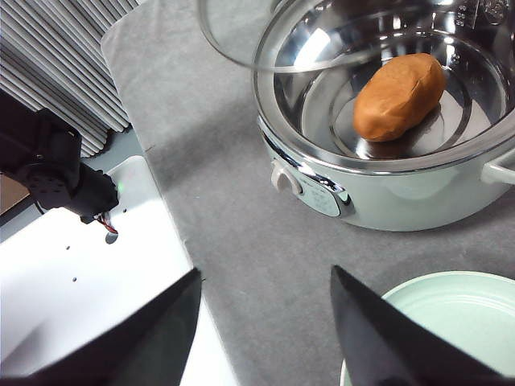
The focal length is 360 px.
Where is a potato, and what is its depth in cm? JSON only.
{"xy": [406, 88], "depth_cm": 30.6}
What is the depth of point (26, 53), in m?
1.258
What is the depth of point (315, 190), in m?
0.303
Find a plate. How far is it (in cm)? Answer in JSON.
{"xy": [465, 307], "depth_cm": 30.9}
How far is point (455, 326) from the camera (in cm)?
30.8
